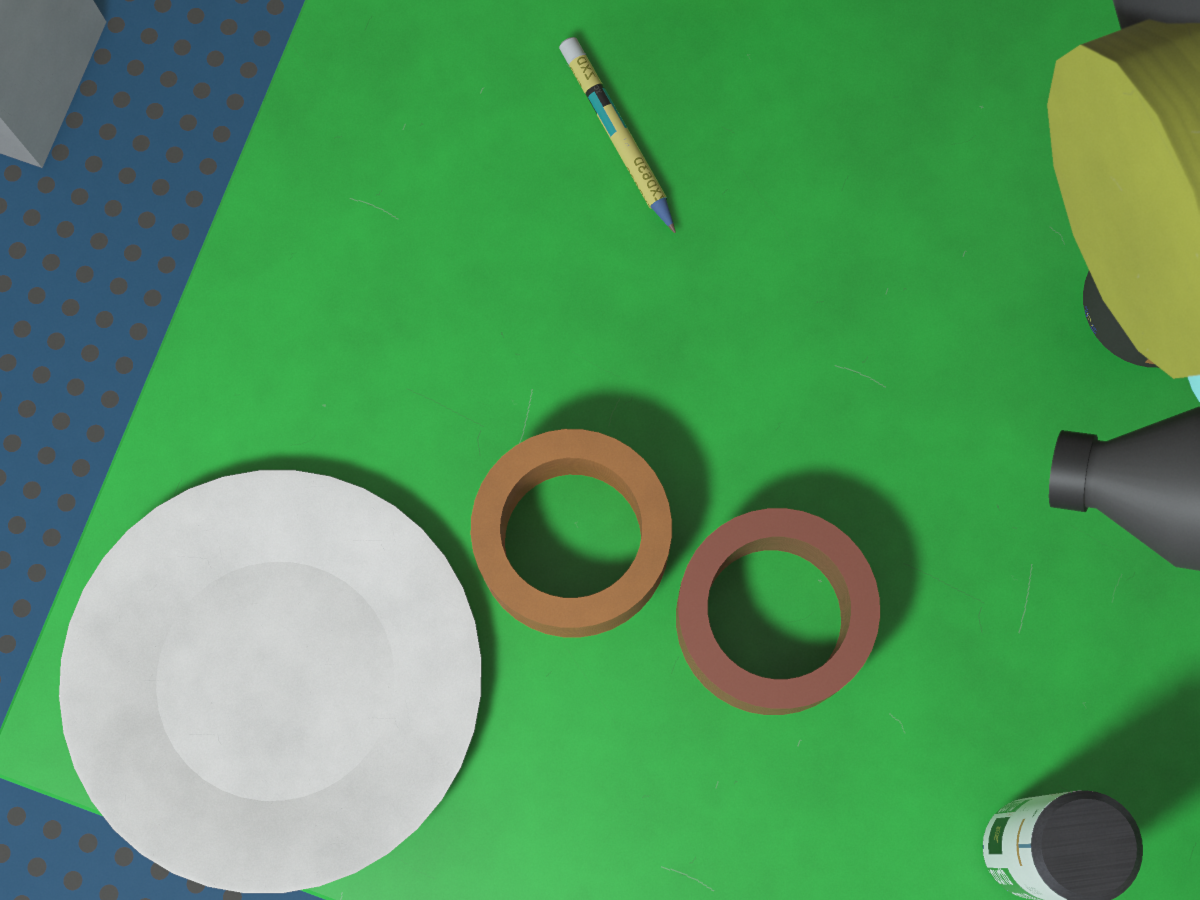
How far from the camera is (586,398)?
3.648ft

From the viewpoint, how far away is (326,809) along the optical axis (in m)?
1.059

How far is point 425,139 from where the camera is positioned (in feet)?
3.754

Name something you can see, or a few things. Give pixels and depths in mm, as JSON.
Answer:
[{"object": "can", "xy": [1064, 847], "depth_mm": 928}]

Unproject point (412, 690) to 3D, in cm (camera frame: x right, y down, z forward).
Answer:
(-10.2, 13.1, 107.2)

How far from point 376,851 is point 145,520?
221 millimetres

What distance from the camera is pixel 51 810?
6.356 ft

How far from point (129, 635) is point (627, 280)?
0.341m

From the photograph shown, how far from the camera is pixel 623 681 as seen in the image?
108.0 cm

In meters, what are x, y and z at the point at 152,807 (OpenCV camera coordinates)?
(-0.240, 0.192, 1.054)

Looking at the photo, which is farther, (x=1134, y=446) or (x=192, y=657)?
(x=192, y=657)

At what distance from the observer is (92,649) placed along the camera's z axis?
1.069 metres

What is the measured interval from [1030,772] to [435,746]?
32.3 cm

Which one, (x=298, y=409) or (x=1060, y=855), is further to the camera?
(x=298, y=409)

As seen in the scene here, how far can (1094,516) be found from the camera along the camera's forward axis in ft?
3.596

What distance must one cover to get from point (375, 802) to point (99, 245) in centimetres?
115.0

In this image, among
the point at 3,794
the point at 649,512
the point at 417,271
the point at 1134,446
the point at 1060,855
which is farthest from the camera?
the point at 3,794

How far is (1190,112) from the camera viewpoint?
1.658 ft
